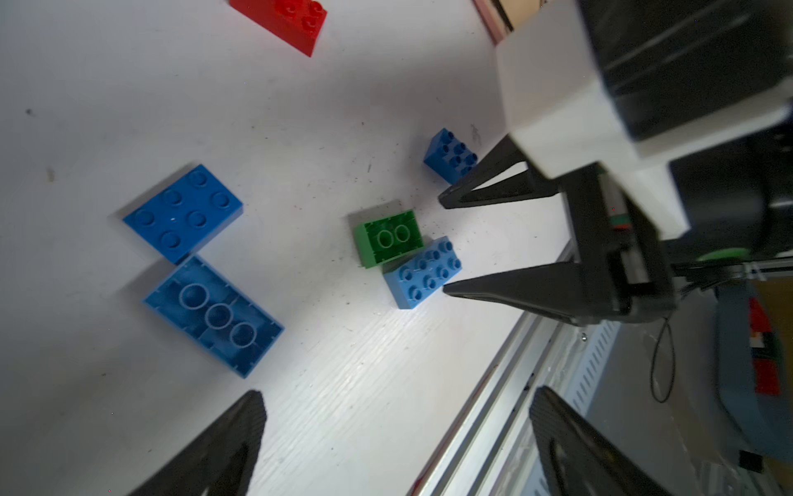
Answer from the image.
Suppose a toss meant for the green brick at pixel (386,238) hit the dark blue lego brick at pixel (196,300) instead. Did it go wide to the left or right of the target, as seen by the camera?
left
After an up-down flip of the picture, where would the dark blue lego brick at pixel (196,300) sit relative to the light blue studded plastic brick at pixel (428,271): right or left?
left
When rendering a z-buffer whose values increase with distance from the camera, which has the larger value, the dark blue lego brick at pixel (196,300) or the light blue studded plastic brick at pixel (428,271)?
the light blue studded plastic brick
